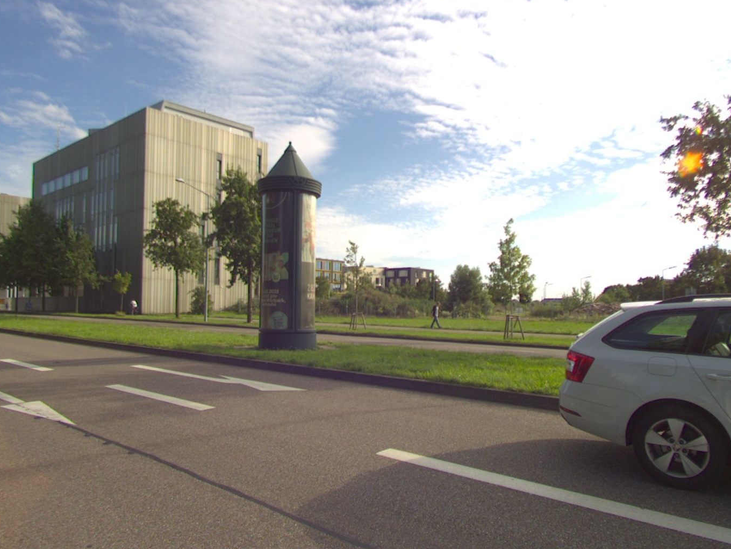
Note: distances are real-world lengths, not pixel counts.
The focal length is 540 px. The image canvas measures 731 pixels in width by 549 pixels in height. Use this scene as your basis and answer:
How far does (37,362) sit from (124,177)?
58503 mm

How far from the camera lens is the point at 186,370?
11.1 m

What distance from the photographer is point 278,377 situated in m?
9.93

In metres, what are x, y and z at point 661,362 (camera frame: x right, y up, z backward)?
(2.32, -0.67, -4.22)

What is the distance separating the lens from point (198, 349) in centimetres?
1369

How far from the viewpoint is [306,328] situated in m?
13.8

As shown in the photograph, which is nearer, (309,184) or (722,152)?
(309,184)

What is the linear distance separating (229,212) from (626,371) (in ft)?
117

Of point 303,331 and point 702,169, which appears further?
point 702,169

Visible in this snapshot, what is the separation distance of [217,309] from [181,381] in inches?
2414

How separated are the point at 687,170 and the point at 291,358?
1662cm

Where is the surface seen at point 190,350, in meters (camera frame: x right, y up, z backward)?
(-4.36, -1.83, -13.23)

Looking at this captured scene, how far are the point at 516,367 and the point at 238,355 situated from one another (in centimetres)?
599

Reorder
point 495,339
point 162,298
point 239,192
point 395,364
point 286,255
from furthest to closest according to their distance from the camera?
1. point 162,298
2. point 239,192
3. point 495,339
4. point 286,255
5. point 395,364

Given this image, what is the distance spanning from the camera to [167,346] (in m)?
14.0

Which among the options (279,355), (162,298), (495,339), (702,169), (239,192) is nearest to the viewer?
(279,355)

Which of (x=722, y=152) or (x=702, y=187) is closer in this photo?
(x=722, y=152)

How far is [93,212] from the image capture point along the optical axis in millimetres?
70917

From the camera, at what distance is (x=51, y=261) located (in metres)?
63.7

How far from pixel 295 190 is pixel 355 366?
5664mm

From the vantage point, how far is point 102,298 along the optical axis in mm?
67601

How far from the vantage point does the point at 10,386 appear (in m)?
9.02

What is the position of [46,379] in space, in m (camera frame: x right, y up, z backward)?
(-5.97, -1.90, -9.90)
